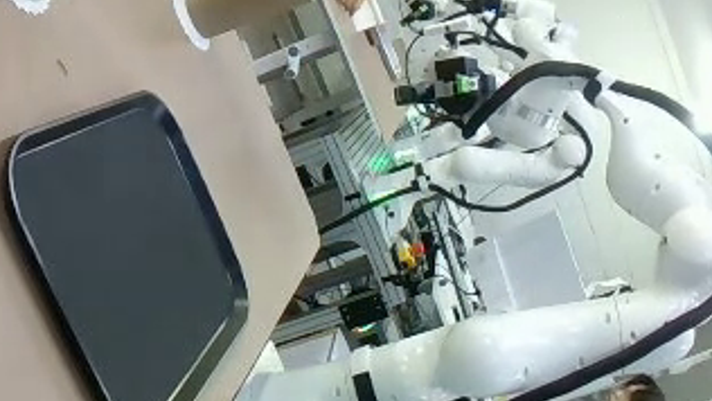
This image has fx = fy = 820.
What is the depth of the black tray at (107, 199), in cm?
70.5
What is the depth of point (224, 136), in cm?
99.7
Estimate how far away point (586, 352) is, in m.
1.03
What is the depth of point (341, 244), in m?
2.79
